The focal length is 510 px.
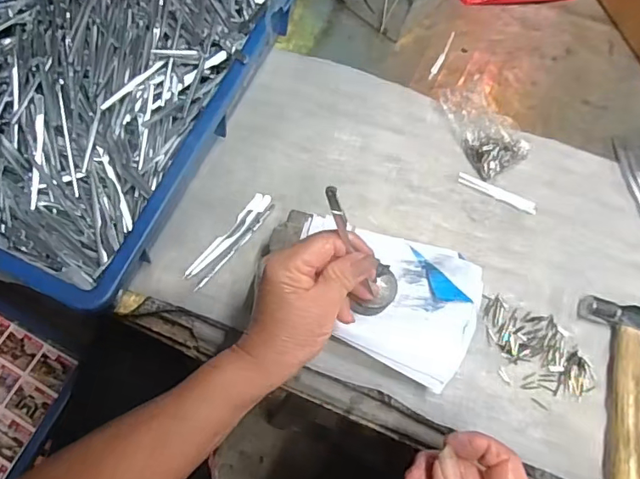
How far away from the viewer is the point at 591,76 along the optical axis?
0.583 m

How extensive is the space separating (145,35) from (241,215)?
18.7cm

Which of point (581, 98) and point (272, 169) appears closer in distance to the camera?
point (272, 169)

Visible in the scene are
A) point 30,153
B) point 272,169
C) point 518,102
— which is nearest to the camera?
point 30,153

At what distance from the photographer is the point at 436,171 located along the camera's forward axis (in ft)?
1.677

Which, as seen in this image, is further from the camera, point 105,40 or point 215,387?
point 105,40

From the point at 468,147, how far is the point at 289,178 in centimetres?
17.5

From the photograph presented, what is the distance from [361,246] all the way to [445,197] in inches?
7.15

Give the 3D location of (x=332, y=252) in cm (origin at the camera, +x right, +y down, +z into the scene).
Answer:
(0.6, 0.8, 33.7)

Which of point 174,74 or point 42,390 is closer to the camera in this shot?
point 174,74

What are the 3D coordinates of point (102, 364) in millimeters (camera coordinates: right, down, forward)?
(-227, 130, 497)

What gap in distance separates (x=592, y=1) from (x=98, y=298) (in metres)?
0.609

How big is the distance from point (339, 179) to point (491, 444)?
0.842 ft

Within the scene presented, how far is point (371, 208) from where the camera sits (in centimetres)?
48.8

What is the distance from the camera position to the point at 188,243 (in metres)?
0.444

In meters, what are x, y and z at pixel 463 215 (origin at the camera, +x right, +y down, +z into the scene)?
(0.127, -0.022, 0.499)

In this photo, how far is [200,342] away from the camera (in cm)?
42.8

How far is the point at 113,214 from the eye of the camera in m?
0.421

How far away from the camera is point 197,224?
45.3cm

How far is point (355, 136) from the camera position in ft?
1.676

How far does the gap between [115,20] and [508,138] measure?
15.15 inches

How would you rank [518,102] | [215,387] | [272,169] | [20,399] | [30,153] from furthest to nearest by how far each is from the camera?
[20,399]
[518,102]
[272,169]
[30,153]
[215,387]

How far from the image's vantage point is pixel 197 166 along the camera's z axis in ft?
1.557
